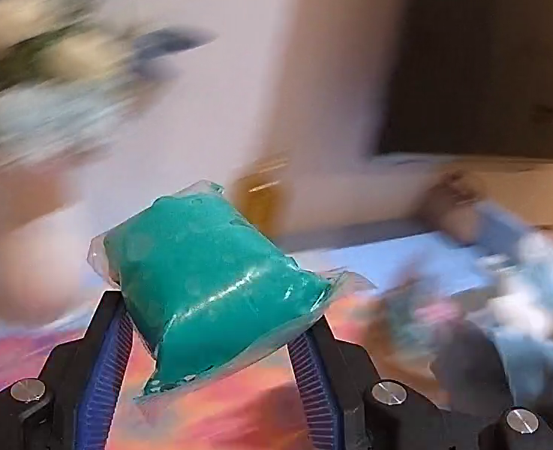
shallower of the spot at pixel (x=542, y=389) and the spot at pixel (x=542, y=209):
the spot at pixel (x=542, y=389)
the spot at pixel (x=37, y=173) depth:
11.2 in
nearer the camera, the spot at pixel (x=206, y=312) or the spot at pixel (x=31, y=428):
the spot at pixel (x=31, y=428)
